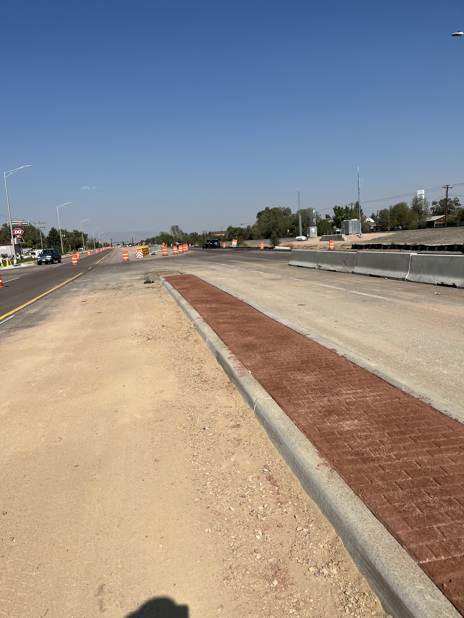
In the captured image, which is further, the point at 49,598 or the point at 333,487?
the point at 333,487

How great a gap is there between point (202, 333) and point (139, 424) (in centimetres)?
353

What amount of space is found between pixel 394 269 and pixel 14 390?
1391cm

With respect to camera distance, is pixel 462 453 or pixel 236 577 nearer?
pixel 236 577

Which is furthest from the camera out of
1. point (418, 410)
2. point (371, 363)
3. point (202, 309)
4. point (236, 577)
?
point (202, 309)

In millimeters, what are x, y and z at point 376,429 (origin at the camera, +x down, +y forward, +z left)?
(1081, 3988, -1293)

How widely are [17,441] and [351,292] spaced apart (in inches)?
427

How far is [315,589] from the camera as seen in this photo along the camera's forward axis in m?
2.54

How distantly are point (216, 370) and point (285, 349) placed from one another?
1.17 meters

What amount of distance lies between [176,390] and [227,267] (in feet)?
68.0

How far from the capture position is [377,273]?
57.3 feet

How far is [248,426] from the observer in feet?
14.9

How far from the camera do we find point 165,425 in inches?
185

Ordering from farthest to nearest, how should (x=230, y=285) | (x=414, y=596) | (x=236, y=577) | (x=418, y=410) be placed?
(x=230, y=285) > (x=418, y=410) > (x=236, y=577) > (x=414, y=596)

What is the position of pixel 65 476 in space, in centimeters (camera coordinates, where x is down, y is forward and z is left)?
(144, 381, 143)

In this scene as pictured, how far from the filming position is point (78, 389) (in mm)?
5945

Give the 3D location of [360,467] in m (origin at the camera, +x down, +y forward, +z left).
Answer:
(1.21, 3.39, -0.98)

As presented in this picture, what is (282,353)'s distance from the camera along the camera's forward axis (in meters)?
6.51

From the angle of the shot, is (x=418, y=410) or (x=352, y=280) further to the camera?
(x=352, y=280)

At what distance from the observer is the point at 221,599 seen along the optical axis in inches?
99.3

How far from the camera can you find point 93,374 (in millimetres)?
6531

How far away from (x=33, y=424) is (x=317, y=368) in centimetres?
345

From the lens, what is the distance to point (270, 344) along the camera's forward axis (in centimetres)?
704
